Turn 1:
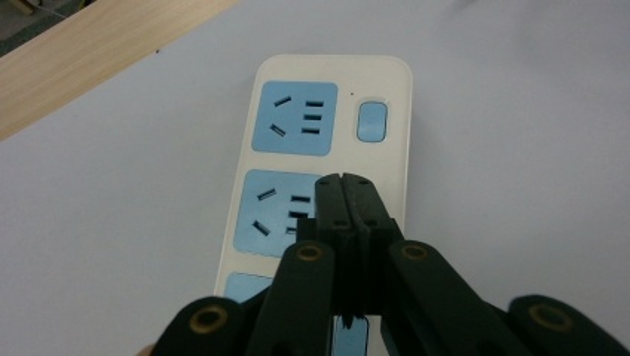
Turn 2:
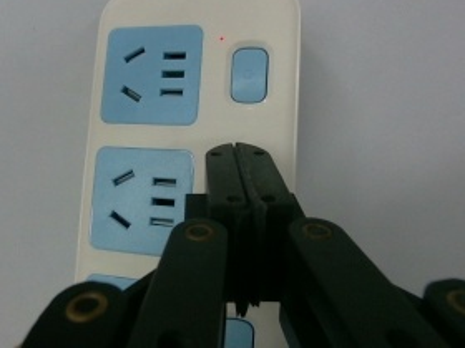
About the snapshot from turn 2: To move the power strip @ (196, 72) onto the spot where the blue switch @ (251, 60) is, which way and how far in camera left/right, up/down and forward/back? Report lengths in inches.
Right 0.7 in, up 0.1 in, back 0.1 in
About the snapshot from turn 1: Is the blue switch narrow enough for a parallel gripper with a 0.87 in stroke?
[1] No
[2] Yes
2
